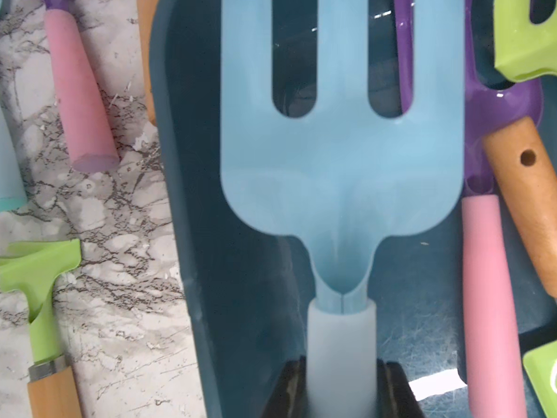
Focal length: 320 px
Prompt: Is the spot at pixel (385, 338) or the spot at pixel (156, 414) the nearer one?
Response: The spot at pixel (385, 338)

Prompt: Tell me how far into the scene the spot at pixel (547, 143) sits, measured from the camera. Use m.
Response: Around 0.143 m

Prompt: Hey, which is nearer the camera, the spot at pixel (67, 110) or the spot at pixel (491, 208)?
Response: The spot at pixel (491, 208)

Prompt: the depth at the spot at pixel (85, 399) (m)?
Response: Around 0.254 m

